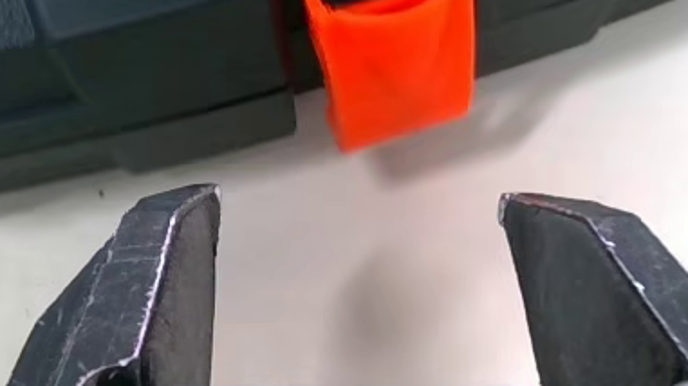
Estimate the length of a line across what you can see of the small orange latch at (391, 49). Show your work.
Physical size ≈ 2.8 cm
Edges: (320, 69), (475, 27)
Size in the image = √((475 − 320)² + (69 − 27)²) = 161 px
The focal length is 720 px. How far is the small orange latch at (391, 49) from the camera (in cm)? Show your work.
Distance = focal length × physical size / size in the image = 720 × 2.8 / 161 = 12.5 cm
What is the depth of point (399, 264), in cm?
14.3
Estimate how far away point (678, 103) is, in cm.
15.5
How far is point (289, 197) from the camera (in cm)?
15.2
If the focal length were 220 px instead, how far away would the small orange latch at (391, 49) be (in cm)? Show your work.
Distance = focal length × physical size / size in the image = 220 × 2.8 / 161 = 3.8 cm
